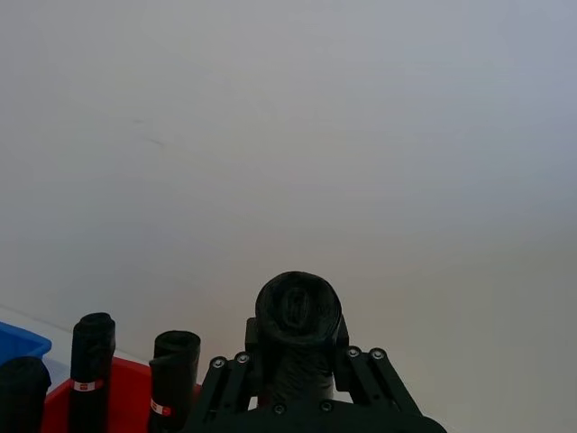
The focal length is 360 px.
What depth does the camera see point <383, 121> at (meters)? Roughly 0.416 m from the viewpoint.
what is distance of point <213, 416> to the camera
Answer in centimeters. Close to 11.8 cm.
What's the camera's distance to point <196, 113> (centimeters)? 47.4 cm or so.
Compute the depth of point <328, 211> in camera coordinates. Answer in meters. Estimated at 0.452 m.
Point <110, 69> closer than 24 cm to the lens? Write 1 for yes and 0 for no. 0
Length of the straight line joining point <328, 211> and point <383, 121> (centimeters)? My estimate is 12.7 cm.
